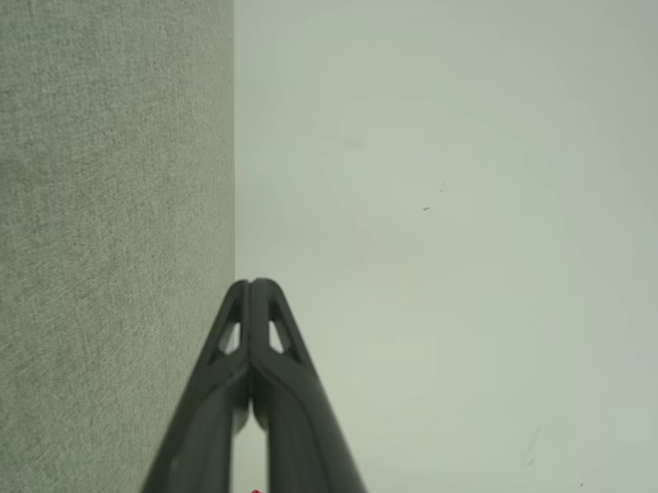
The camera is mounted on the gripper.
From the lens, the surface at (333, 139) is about 44.0 centimeters away.
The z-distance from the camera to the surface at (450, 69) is 41.7 centimeters.
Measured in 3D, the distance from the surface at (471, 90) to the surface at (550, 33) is 7.0 centimeters.
